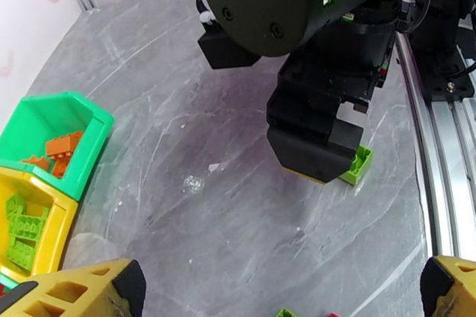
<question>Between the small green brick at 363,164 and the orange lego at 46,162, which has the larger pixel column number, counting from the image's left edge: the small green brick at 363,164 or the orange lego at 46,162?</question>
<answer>the small green brick</answer>
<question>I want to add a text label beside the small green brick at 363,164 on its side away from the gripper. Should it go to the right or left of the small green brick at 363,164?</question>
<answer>right</answer>
